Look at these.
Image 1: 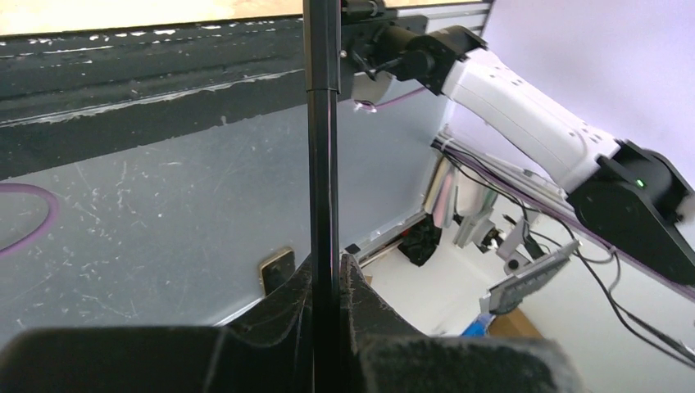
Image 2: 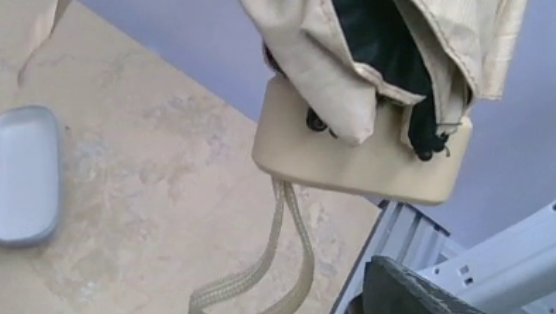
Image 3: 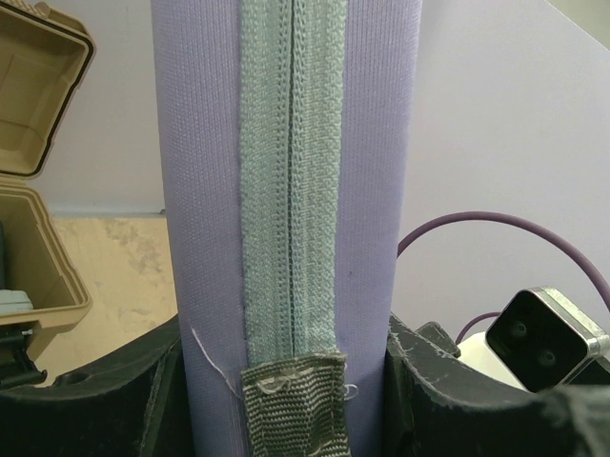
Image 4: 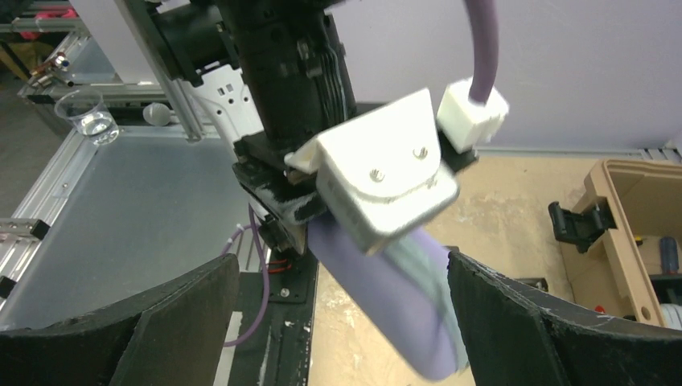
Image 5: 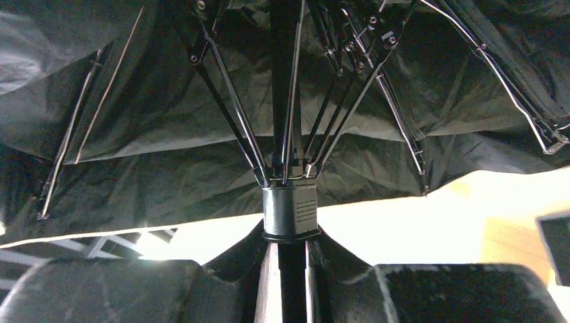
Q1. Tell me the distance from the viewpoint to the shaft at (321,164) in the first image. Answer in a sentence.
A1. I'd say 8.8 cm.

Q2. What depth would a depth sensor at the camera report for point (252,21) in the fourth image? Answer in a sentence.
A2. Point (252,21) in the fourth image sits about 16.6 cm away.

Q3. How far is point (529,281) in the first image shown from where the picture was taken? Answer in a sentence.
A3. Its depth is about 62.0 cm.

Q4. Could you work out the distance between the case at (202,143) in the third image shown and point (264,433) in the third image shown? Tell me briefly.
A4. Close to 5.4 cm.

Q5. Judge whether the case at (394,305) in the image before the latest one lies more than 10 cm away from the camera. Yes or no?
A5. Yes.

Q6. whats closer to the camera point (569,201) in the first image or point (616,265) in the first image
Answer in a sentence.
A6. I'd say point (569,201) in the first image.

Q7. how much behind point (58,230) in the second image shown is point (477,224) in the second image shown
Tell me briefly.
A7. Around 23.2 cm deeper.

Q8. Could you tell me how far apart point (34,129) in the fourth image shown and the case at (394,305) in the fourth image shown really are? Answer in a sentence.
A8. My estimate is 264.0 cm.

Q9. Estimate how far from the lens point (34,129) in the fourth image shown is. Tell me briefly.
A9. Roughly 201.1 cm from the viewpoint.

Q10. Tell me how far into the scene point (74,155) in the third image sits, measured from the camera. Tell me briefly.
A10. 78.1 cm from the camera.

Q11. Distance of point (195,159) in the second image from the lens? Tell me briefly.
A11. 77.8 cm, roughly.

